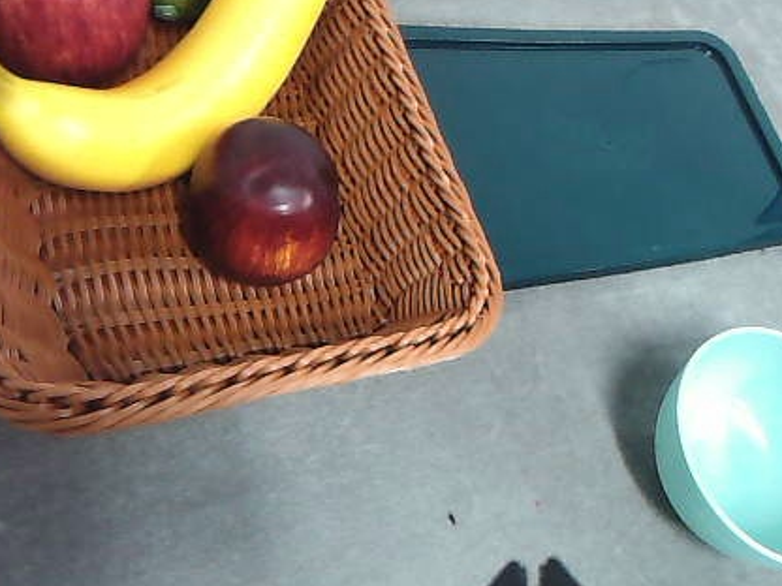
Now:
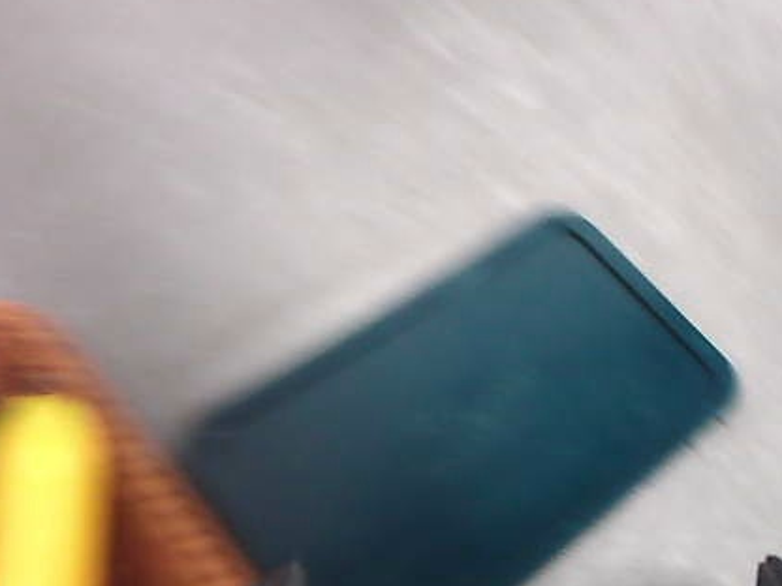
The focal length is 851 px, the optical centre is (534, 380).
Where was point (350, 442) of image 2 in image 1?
[506, 105]
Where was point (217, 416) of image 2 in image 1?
[408, 32]
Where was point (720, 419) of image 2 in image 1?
out of view
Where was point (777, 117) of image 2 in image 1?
out of view
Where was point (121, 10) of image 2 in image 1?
out of view
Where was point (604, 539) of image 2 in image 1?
[676, 273]
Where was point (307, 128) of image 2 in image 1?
out of view
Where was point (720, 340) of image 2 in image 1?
out of view
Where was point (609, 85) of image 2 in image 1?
out of view
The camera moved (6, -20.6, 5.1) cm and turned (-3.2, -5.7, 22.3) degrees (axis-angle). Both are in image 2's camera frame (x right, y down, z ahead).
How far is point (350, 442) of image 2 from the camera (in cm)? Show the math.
Same point in image 1: (506, 105)
Lens distortion: small
With the camera's turn undone = (506, 105) rotated by (3.2, 5.7, -22.3) degrees = (476, 70)
Shift in y = 70 - 442 = -372 px
Pixels from centre = 70 - 380 = -310 px
Depth = (focal length · move down - pixels from centre · move ahead) / shift = (851 · (-20.6) - (-310) · 5.1) / (-372) = (-17530.6 - (-1581)) / (-372) = -15949.6 / (-372) = 42.9 cm
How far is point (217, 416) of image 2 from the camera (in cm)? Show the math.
Same point in image 1: (408, 32)
Lens distortion: small
With the camera's turn undone = (408, 32) rotated by (3.2, 5.7, -22.3) degrees = (358, 42)
Shift in y = 42 - 416 = -374 px
Pixels from centre = 42 - 380 = -338 px
Depth = (focal length · move down - pixels from centre · move ahead) / shift = (851 · (-20.6) - (-338) · 5.1) / (-374) = (-17530.6 - (-1723.8)) / (-374) = -15806.8 / (-374) = 42.3 cm
